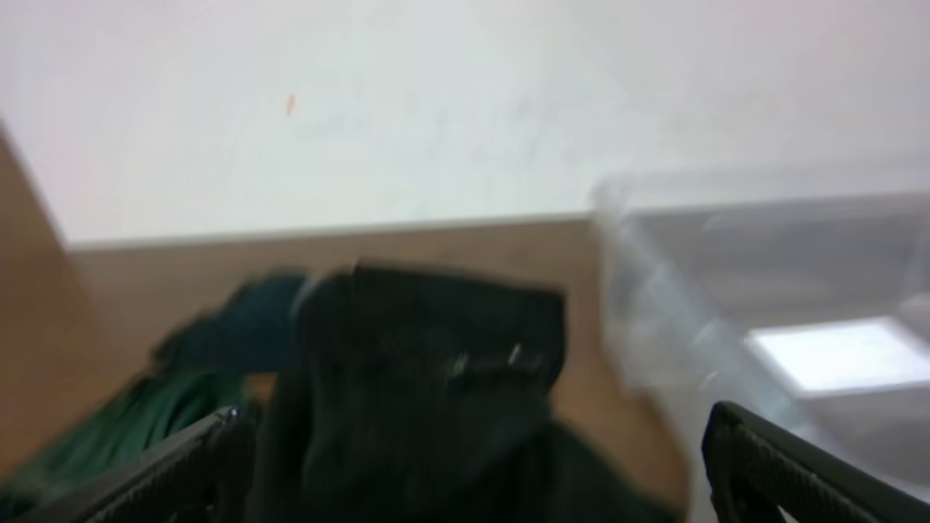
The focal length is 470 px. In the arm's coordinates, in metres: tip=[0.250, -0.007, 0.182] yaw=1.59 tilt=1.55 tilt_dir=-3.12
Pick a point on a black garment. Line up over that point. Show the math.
Black garment: at (411, 436)
Spot straight below the gripper: below the picture
Error right in the picture ≈ -0.033 m
Error up in the picture ≈ 0.105 m
Picture right, in the arm's axes = (cos(yaw), sin(yaw)) = (cos(1.59), sin(1.59)) = (-0.019, 1.000)
Picture up, in the arm's axes = (-sin(yaw), cos(yaw)) = (-1.000, -0.019)
Move = error right * picture right + error up * picture up = -0.033 * (-0.019, 1.000) + 0.105 * (-1.000, -0.019) = (-0.104, -0.035) m
Goal = tip + move = (0.250, -0.007) + (-0.104, -0.035) = (0.146, -0.042) m
Length of the move = sqrt((-0.104)^2 + (-0.035)^2) = 0.110 m
Lined up to begin with (within 0.02 m)? 0.110 >= 0.02, so no
